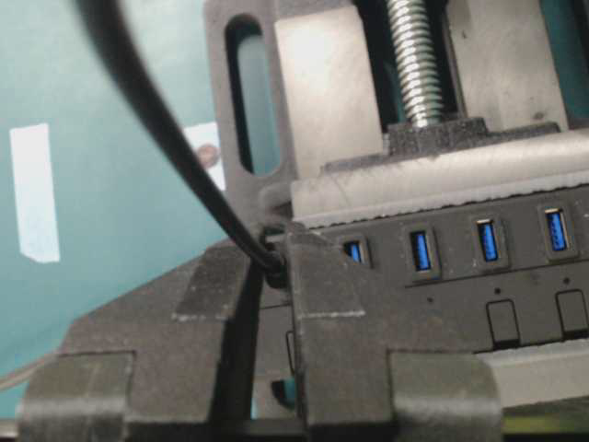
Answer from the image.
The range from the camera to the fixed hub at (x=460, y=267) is 18 centimeters.
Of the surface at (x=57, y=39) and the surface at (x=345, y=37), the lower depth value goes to the surface at (x=345, y=37).
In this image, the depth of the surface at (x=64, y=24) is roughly 27 centimeters.
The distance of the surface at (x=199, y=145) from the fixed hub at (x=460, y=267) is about 13 centimeters.
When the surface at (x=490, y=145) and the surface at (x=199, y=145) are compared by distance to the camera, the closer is the surface at (x=490, y=145).
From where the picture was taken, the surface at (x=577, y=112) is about 24 centimeters away.
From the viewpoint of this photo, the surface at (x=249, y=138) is 26 centimeters away.
